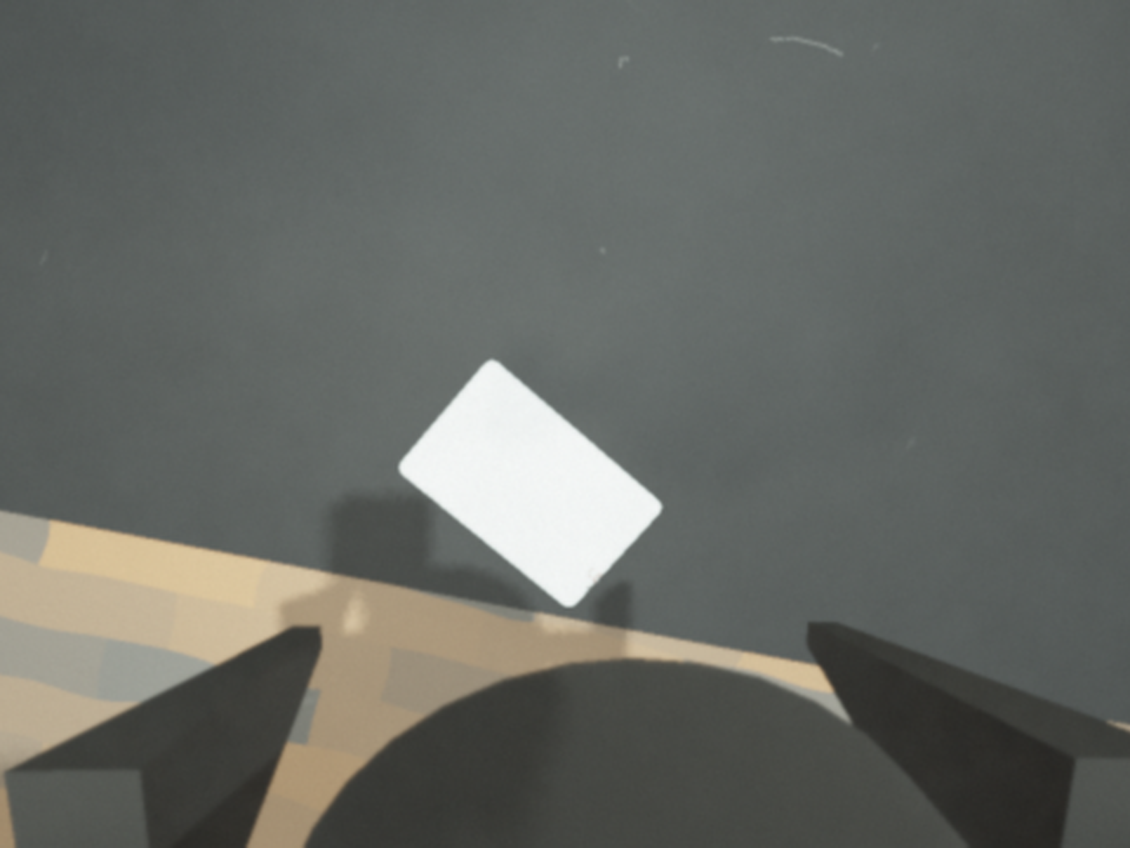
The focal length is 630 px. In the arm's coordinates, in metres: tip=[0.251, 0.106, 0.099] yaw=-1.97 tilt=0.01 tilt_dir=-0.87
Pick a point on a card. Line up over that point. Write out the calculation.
Card: at (530, 484)
Going straight down, the gripper lands at: (538, 481)
Error right in the image ≈ -0.003 m
Error up in the image ≈ 0.000 m
Image right, in the arm's axes = (cos(yaw), sin(yaw)) = (cos(-1.97), sin(-1.97)) = (-0.389, -0.921)
Image up, in the arm's axes = (-sin(yaw), cos(yaw)) = (0.921, -0.389)
Move = error right × image right + error up × image up = -0.003 × (-0.389, -0.921) + 0.000 × (0.921, -0.389) = (0.001, 0.003) m
Target = tip + move = (0.251, 0.106) + (0.001, 0.003) = (0.252, 0.109) m
Length of the move = √(0.001² + 0.003²) = 0.003 m
Lined up before the move (within 0.02 m)? 0.003 < 0.02, so yes
